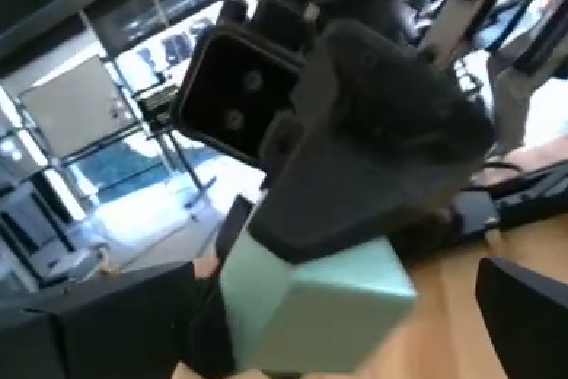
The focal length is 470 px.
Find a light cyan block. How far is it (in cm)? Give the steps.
Location: (316, 311)
Opposite edges: (225, 300), (411, 308)
Span in pixels = √((411 - 225)² + (308 - 300)²) = 186 px
Actual span ≈ 4.3 cm
Depth = focal length · actual span / span in pixels = 470 · 4.3 / 186 = 10.9 cm
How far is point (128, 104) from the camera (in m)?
4.414
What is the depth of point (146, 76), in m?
4.411
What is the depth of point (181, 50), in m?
4.355
